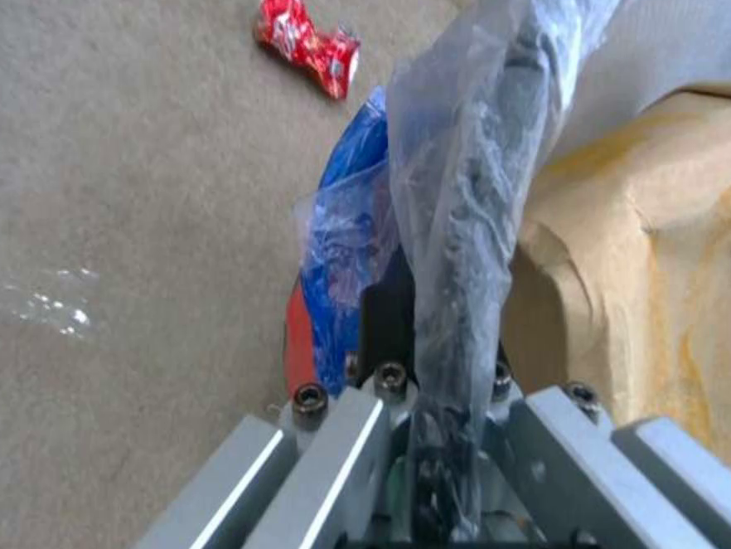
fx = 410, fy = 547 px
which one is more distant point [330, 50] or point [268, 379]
Point [330, 50]

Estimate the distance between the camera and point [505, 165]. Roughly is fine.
87 mm

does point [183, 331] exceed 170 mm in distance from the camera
Yes

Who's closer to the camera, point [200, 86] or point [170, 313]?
Point [170, 313]

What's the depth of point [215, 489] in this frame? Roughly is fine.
67 mm

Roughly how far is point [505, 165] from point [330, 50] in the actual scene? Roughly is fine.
455 mm

